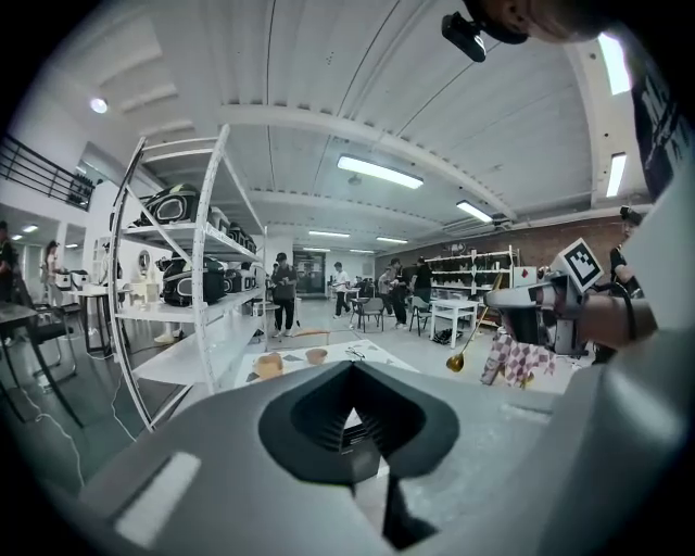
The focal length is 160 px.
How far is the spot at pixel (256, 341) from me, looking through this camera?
7.1 feet
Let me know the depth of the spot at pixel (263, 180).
8.1 feet
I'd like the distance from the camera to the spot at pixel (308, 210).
12.5 feet
